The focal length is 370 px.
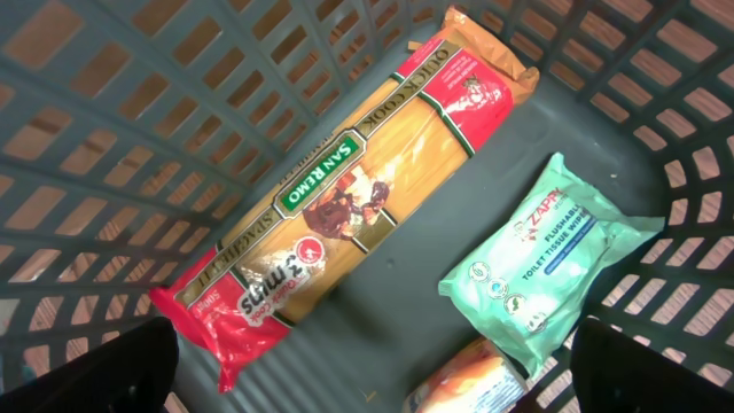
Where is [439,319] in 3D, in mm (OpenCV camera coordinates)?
(52, 82, 271)

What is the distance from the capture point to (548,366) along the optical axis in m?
0.231

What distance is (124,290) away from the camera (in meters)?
0.260

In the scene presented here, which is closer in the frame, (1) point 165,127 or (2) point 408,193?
(1) point 165,127

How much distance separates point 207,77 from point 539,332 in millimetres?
246

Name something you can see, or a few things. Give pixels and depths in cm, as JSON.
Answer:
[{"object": "long spaghetti packet", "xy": [334, 195], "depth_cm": 26.2}, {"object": "green wipes pack", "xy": [551, 264], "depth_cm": 24.0}, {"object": "basket wall", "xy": [116, 104], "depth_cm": 16.7}, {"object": "orange-and-white packet", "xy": [470, 384], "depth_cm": 21.4}]

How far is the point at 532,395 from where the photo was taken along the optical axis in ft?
0.721

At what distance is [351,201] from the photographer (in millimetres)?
261

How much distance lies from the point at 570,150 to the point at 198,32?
0.838ft

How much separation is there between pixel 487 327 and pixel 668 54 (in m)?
0.186

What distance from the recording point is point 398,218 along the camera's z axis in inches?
10.67

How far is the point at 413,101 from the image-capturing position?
266mm

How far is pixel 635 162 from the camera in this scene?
26.1cm

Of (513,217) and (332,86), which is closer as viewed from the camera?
(513,217)

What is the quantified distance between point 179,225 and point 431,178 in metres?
0.181

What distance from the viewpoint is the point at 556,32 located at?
9.36 inches

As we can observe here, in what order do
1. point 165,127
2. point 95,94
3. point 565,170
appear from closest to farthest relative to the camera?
1. point 95,94
2. point 165,127
3. point 565,170

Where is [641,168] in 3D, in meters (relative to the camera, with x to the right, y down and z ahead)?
(0.192, -0.028, 0.259)
